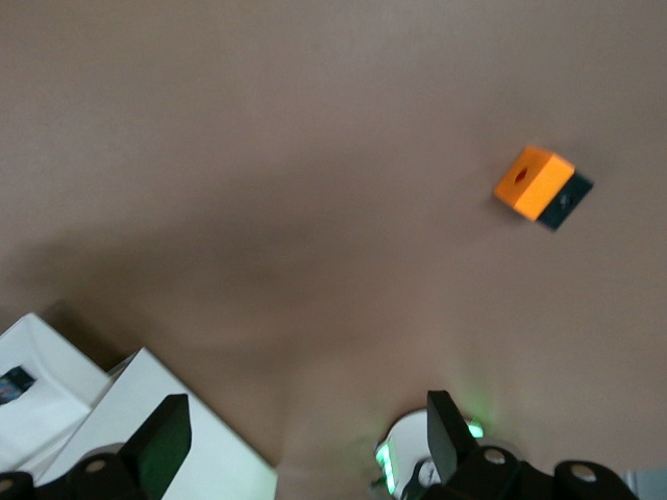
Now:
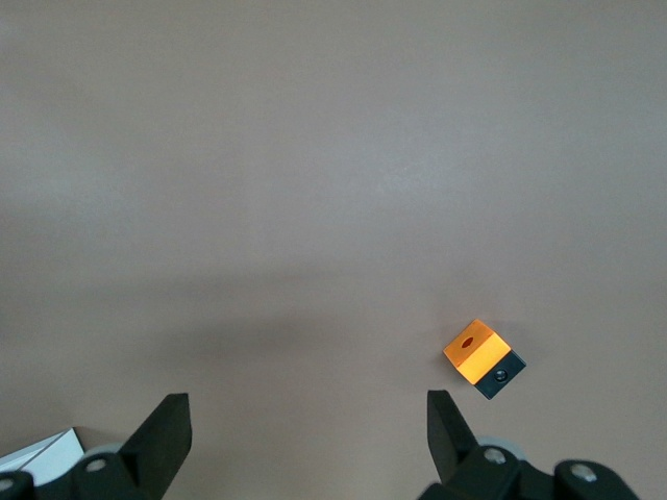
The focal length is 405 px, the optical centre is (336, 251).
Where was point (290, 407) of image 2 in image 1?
[341, 285]
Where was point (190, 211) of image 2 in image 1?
[174, 103]
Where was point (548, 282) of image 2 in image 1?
[614, 80]
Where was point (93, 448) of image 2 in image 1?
[168, 359]
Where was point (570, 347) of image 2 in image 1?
[645, 153]
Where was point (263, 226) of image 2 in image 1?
[259, 98]
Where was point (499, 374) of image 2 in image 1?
[563, 202]
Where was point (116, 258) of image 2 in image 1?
[117, 177]
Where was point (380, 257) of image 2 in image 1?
[403, 100]
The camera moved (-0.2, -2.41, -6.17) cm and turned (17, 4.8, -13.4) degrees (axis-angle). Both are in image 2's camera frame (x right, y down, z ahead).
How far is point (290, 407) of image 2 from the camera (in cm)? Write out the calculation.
Match in image 1: (341, 285)
Lens distortion: small
Without the rotation = (341, 285) rotated by (-17, -4.8, 13.4) degrees = (283, 408)
Parallax in x = 283 − 290 = -7 px, too small to triangulate
Estimated depth ≈ 62.5 cm
